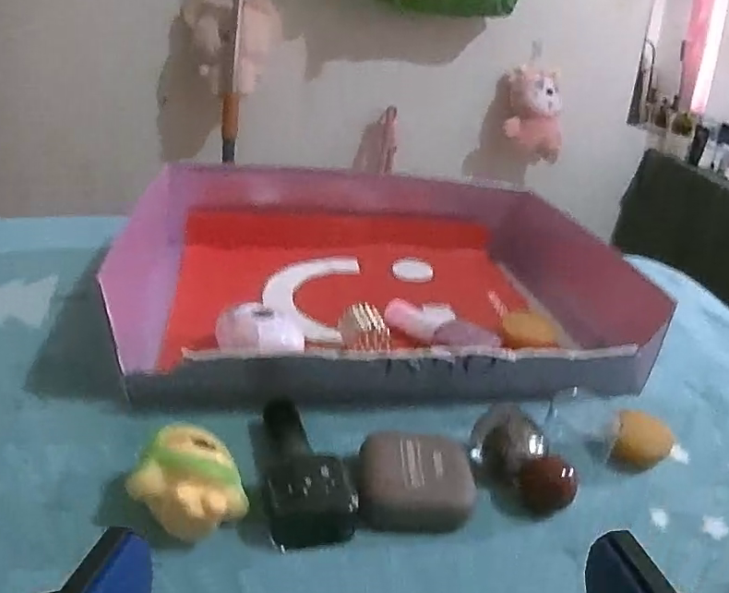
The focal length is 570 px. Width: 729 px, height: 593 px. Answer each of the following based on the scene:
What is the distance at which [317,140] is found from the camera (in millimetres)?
1355

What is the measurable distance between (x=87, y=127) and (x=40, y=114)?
13.1cm

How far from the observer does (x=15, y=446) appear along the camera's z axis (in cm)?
22.4

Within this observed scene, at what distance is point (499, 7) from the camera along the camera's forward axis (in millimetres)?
1154

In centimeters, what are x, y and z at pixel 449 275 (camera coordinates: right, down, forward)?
(6.8, -1.7, 45.4)

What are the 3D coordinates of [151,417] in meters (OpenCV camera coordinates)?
(-0.104, 0.057, 0.259)

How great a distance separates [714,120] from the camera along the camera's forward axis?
4.878 ft

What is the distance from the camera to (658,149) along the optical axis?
151.2cm

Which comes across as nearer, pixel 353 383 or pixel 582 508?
pixel 582 508

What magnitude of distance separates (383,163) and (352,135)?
0.11 metres

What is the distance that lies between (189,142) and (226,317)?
112.0 centimetres

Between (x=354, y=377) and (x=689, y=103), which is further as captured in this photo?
(x=689, y=103)

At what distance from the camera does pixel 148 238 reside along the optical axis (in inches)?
14.03

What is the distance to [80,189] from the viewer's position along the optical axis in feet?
4.20

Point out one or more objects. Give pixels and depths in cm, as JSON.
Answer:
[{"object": "grey case", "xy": [417, 481], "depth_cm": 22.1}, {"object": "orange puff", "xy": [640, 437], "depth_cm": 27.0}, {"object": "dark red ball", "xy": [548, 486], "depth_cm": 22.7}, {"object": "yellow-green toy", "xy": [186, 486], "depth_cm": 18.7}, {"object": "black bottle", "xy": [304, 490], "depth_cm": 20.6}, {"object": "red floor", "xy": [224, 277], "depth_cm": 40.3}]

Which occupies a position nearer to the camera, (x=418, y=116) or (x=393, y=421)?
(x=393, y=421)

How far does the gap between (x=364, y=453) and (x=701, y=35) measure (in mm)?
1754

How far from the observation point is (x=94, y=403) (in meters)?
0.26
